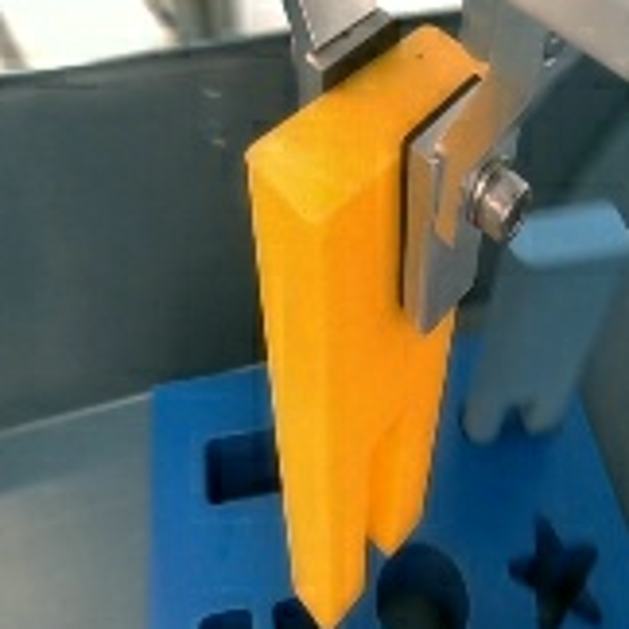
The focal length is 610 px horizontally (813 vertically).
What is the distance between the camera and the spot at pixel (328, 576)? Answer in inches. A rough figure will do. 8 in
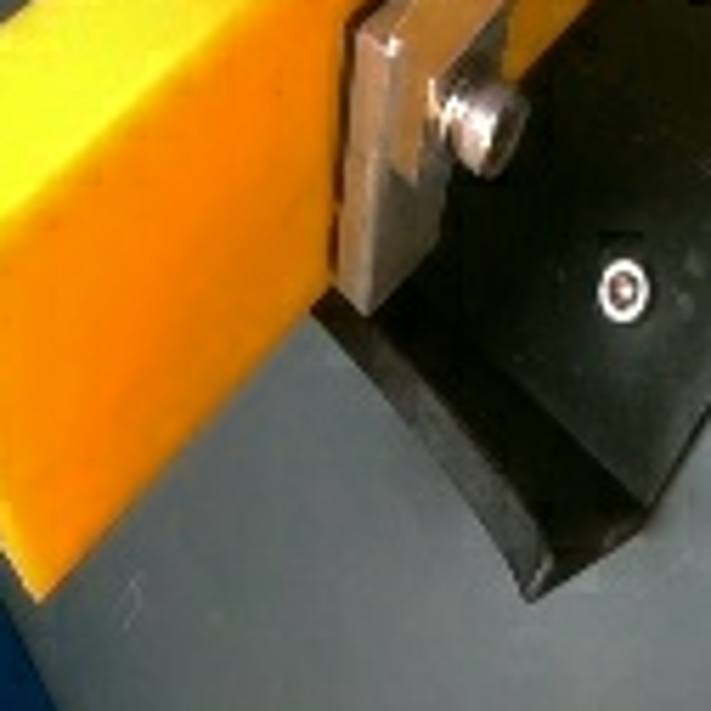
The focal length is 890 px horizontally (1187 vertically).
What is the distance between the camera and the spot at pixel (132, 589)? Answer in inches. A rough figure will do. 10 in
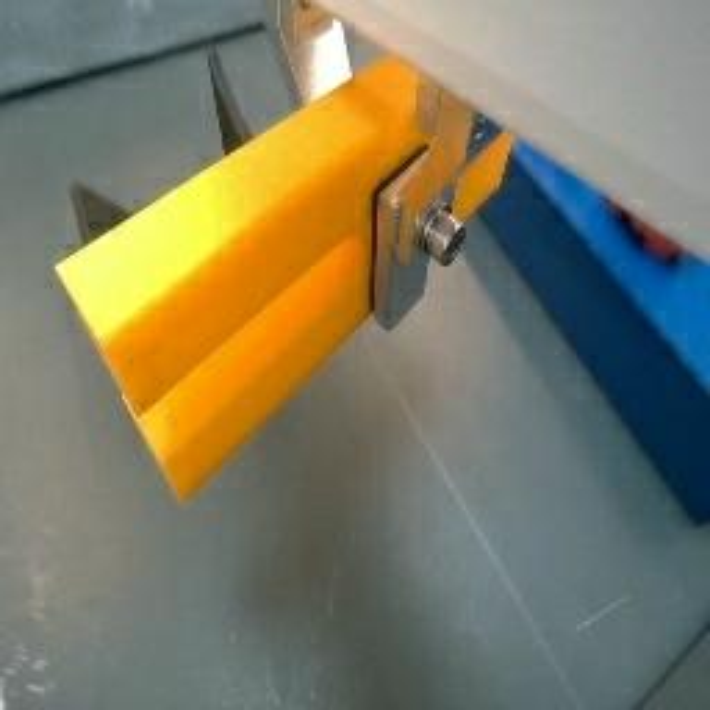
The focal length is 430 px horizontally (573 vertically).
What is the distance between the camera and the spot at pixel (98, 231)? Answer in inches. A rough figure will do. 10 in
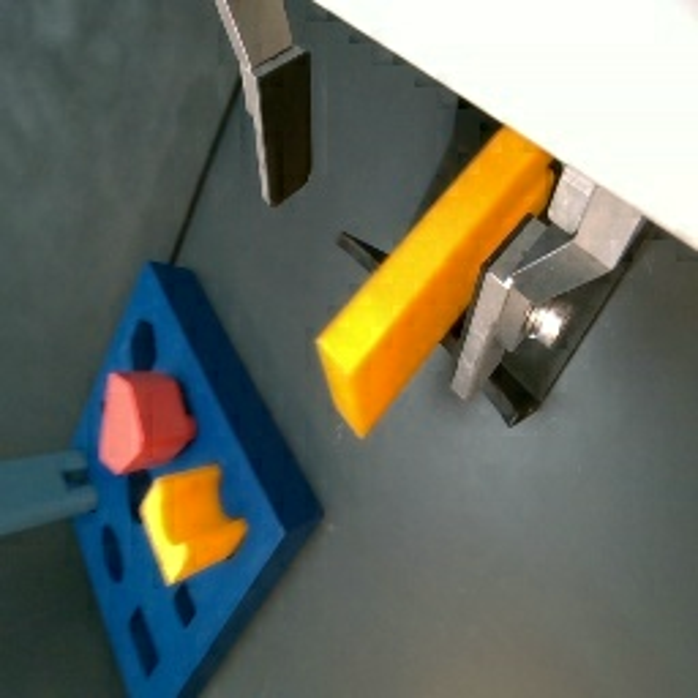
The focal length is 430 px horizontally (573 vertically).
What is the distance between the camera and the spot at pixel (31, 279)? Answer in inches. A rough figure will do. 16 in
